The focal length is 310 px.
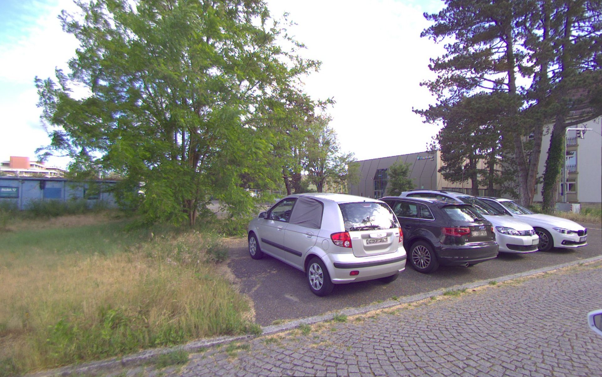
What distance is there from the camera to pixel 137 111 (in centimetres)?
913

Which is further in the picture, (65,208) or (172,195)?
(65,208)

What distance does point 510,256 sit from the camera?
7789 mm

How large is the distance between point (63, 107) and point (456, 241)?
908cm

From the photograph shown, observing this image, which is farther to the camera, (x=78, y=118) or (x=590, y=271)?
(x=78, y=118)

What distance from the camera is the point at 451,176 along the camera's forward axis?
151 ft

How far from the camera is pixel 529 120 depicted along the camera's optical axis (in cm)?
1571

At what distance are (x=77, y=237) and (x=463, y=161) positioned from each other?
161 ft

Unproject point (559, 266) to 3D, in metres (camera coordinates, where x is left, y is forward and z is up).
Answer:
(-5.96, 7.18, -1.69)

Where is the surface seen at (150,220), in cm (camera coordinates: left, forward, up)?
(413, 833, -76)

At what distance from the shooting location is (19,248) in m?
6.78

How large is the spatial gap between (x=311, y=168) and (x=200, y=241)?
41965 millimetres

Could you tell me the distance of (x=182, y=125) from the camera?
7.57 meters

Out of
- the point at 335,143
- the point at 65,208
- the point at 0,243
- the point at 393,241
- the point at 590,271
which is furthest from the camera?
the point at 335,143

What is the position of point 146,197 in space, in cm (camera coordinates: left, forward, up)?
(326, 643, -14)

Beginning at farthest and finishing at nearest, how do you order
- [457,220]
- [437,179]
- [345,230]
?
1. [437,179]
2. [457,220]
3. [345,230]

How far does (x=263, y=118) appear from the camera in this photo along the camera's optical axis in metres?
9.40

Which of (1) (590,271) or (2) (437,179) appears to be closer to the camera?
(1) (590,271)

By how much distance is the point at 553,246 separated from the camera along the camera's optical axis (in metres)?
9.27

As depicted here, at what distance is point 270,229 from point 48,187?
45.4 feet

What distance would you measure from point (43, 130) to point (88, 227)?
4145 mm

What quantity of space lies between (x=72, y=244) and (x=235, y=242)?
371 cm

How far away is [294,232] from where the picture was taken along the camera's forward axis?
5149 mm
